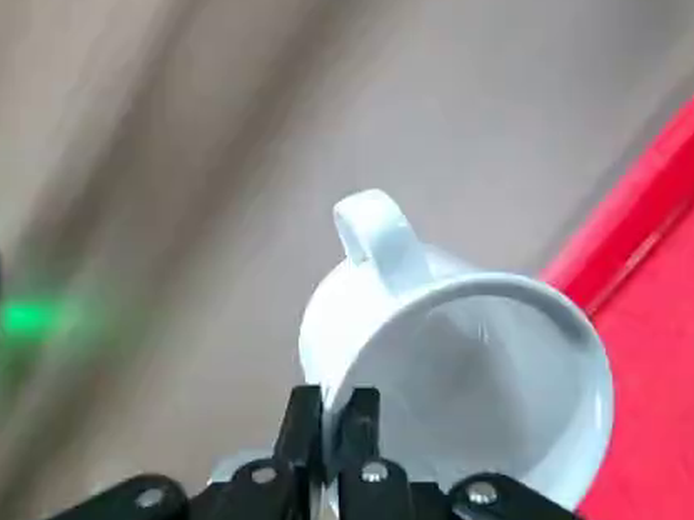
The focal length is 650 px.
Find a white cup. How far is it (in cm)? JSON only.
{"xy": [489, 370], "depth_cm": 19.0}
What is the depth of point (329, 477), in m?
0.139
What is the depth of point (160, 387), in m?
0.644
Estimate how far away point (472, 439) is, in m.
0.188
